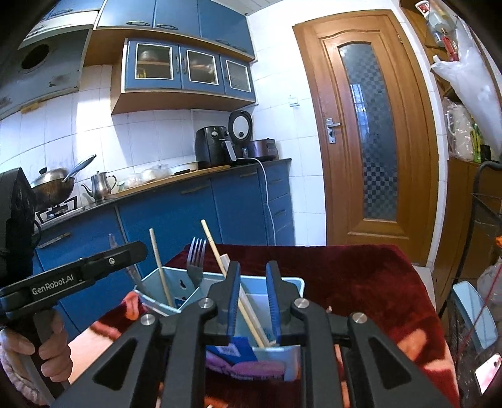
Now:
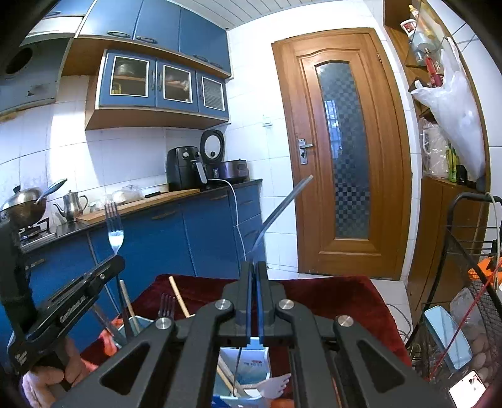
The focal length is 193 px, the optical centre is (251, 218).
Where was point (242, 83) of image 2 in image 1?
[267, 65]
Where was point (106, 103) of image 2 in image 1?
[132, 86]
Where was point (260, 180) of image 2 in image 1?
[289, 160]
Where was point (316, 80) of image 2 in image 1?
[340, 61]
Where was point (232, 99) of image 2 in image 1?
[257, 81]
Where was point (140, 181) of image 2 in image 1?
[169, 161]
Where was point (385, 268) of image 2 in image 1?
[412, 253]
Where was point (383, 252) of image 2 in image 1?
[410, 236]
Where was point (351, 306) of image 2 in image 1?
[383, 271]
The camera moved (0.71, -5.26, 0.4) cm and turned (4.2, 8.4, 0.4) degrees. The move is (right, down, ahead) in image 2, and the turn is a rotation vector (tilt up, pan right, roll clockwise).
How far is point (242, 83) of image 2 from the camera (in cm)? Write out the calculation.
Match in image 1: (267, 65)
Lens distortion: too large to triangulate
Depth ≈ 132.5 cm
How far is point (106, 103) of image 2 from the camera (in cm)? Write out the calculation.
Match in image 1: (132, 86)
Lens distortion: too large to triangulate
Depth ≈ 62.0 cm
